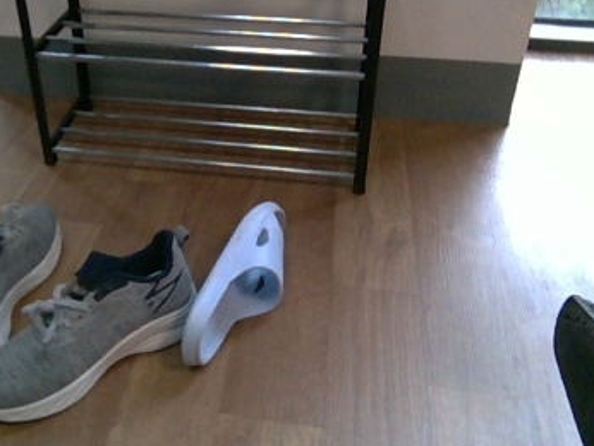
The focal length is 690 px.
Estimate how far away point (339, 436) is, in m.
0.681
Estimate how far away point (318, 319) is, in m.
0.803
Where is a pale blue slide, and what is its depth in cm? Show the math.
Pixel: (244, 282)
Edges: (212, 271), (271, 308)
Span in pixels = √((271 − 212)² + (308 − 271)²) = 70 px
Physical span ≈ 8.4 cm
Distance = focal length × physical span / span in pixels = 690 × 8.4 / 70 = 82.8 cm
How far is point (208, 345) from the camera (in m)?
0.754
